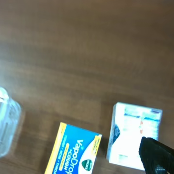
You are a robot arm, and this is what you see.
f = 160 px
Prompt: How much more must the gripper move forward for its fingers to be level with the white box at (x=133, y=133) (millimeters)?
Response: About 143 millimeters.

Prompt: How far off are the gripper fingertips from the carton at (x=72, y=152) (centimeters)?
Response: About 20.3 centimeters.

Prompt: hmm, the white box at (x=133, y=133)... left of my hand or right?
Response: Right.

